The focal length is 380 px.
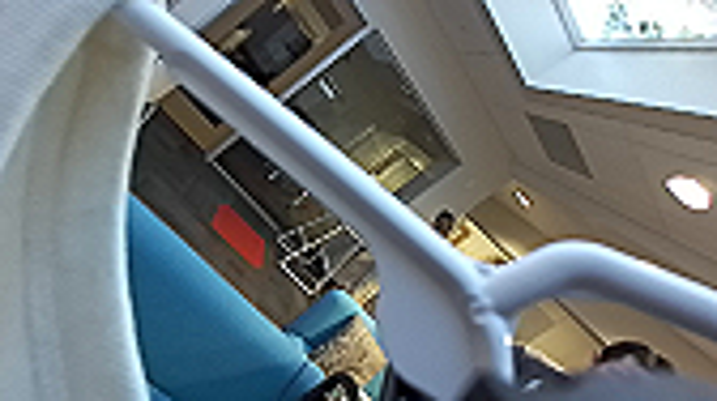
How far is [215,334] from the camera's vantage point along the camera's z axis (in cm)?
110.2

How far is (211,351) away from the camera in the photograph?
3.636 feet

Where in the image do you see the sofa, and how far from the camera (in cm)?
(202, 330), 108.9 cm

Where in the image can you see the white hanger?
[428,279]

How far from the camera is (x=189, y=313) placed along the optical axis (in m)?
1.069
